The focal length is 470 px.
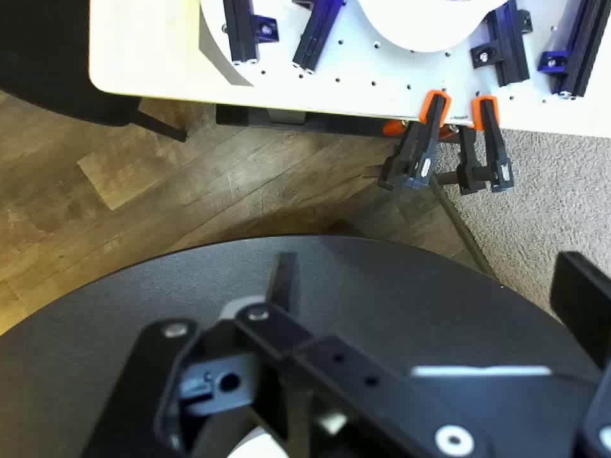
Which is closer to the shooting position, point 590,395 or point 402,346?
point 590,395

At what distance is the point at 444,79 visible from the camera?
0.523 metres

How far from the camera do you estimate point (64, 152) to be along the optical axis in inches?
56.75

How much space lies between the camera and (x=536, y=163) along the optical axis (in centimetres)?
141.8

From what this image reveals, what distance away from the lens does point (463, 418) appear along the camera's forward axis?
0.237 feet

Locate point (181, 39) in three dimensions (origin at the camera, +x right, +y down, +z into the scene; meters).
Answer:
(-0.133, -0.206, 0.519)

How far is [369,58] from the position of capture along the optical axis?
1.701 feet

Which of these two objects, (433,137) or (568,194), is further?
(568,194)

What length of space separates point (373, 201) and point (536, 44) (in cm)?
97.1

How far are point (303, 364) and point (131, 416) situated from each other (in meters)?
0.032

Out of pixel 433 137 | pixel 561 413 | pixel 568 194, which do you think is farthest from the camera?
pixel 568 194

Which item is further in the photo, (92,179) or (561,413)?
(92,179)

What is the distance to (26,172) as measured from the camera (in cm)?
144.3

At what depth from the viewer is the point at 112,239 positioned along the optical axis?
1.469m

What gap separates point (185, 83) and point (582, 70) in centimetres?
43.8

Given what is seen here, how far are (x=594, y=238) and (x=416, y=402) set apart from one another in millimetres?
1636

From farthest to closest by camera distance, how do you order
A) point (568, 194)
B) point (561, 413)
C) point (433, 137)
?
point (568, 194) → point (433, 137) → point (561, 413)

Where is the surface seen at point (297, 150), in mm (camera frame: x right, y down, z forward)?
(-23, -244, 1457)

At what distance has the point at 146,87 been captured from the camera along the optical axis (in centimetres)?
52.3

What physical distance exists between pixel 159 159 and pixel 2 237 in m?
0.512

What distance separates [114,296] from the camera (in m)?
0.541

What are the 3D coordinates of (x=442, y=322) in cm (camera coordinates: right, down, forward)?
(16.3, 11.2, 54.4)

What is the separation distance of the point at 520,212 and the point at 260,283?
45.72 inches
